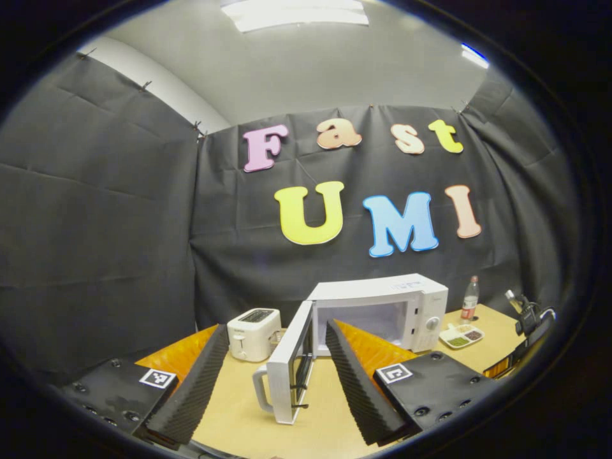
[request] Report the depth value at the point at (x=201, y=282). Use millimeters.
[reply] 962 mm
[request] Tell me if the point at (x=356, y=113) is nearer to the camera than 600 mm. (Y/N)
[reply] N
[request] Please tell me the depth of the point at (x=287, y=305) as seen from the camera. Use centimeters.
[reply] 90.9 cm
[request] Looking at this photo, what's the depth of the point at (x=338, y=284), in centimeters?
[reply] 79.0 cm
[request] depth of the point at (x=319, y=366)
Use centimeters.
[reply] 53.1 cm
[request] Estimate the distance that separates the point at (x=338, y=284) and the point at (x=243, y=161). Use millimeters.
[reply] 961 mm
